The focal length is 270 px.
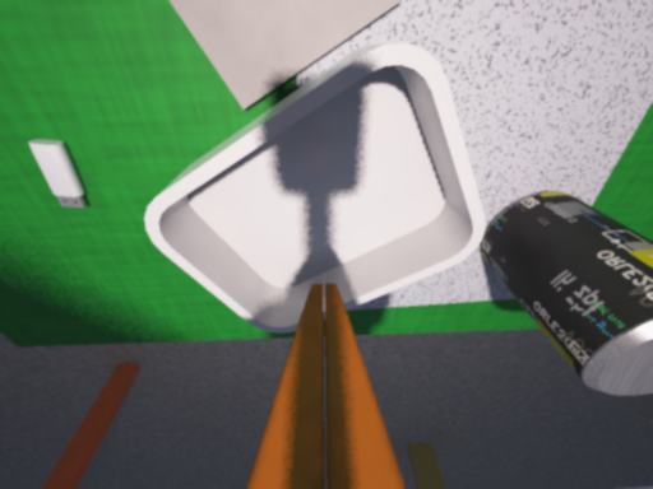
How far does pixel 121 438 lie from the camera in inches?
78.14

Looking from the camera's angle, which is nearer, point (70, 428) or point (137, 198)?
point (137, 198)

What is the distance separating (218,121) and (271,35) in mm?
56

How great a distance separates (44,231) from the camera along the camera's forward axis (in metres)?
0.201

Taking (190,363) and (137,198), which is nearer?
(137,198)

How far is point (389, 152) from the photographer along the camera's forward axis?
172mm

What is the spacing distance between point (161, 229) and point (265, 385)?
1.722 meters

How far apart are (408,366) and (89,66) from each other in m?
1.737

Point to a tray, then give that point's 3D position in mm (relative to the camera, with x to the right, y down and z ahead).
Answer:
(328, 192), at (1, -35, 186)

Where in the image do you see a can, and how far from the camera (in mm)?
(580, 285), 141 mm

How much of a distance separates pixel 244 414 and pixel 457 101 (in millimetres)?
2176

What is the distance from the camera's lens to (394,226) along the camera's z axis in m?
0.204

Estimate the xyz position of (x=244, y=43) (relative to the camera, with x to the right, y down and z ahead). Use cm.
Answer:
(-4.0, -9.8, 13.4)

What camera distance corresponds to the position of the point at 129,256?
21.8 cm

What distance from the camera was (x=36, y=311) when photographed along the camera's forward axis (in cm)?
25.0

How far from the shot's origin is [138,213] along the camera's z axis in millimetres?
196

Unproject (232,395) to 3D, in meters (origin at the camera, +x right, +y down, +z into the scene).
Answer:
(-0.577, 0.930, 1.682)

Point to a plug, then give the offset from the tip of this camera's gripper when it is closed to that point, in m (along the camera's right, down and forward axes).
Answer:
[59,171], offset (-0.162, -0.066, 0.034)

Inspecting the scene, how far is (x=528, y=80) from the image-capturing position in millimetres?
154
